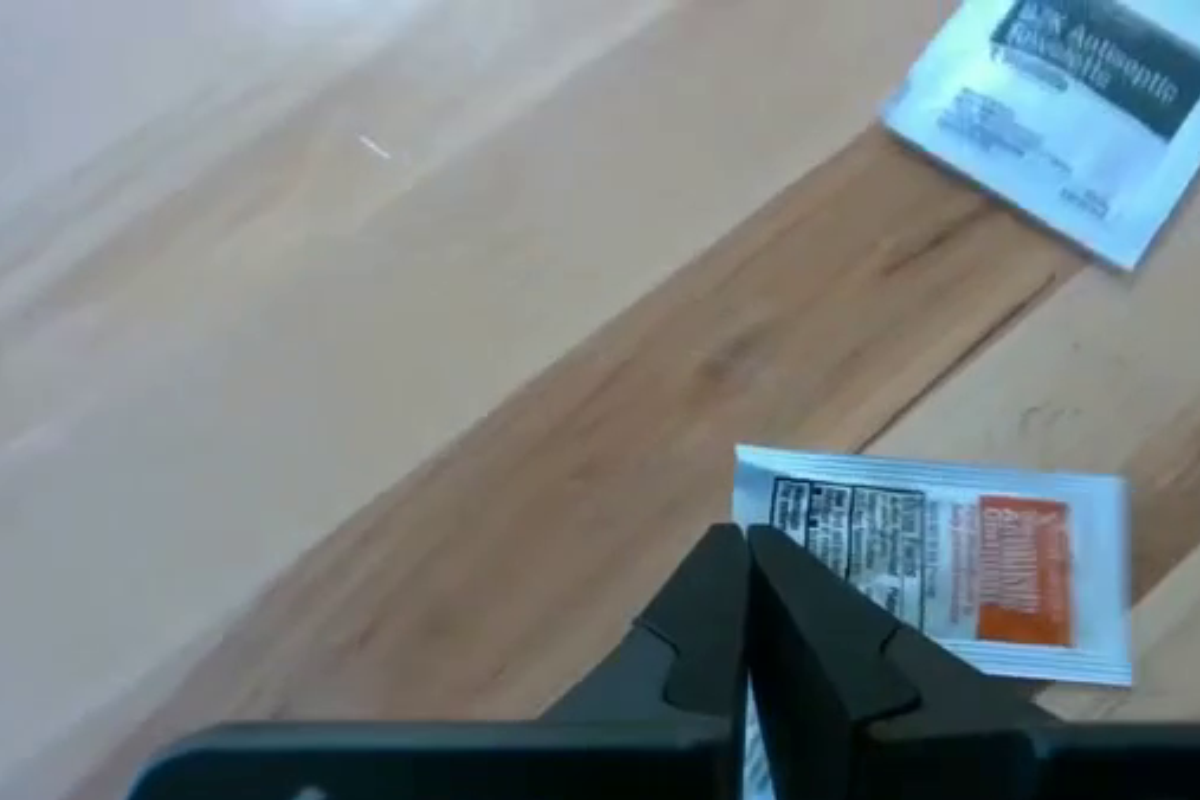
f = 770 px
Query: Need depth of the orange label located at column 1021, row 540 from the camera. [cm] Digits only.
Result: 12.7
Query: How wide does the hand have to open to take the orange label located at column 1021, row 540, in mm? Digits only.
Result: 15
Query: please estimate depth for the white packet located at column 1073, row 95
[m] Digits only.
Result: 0.145
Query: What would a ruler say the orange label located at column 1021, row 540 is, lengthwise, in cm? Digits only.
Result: 2.3
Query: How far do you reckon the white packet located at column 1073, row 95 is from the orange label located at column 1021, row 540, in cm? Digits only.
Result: 8.6
